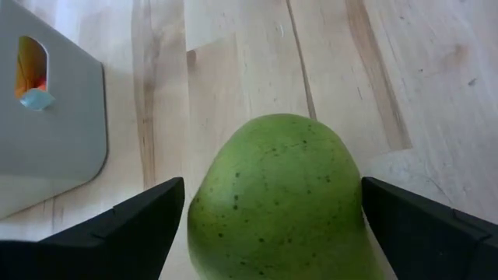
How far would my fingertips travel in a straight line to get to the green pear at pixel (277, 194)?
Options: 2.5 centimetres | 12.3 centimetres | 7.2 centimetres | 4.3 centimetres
2.5 centimetres
